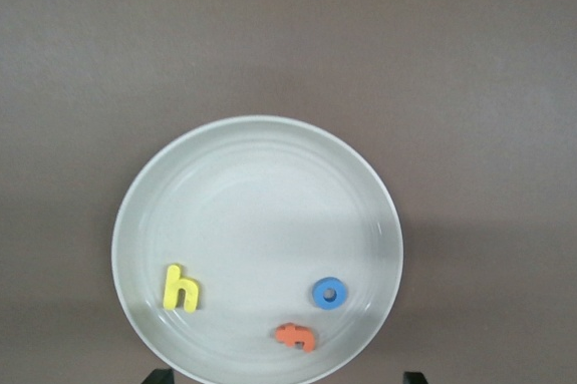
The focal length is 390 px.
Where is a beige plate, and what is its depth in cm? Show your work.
Pixel: (258, 147)
Endpoints: (111, 254), (402, 254)
Span in the image = 402 - 111 = 291 px
Actual span ≈ 19.8 cm
Depth = focal length · actual span / span in the image = 390 · 19.8 / 291 = 26.5 cm
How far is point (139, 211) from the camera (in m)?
0.255
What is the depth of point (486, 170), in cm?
29.9
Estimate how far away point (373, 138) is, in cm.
28.3
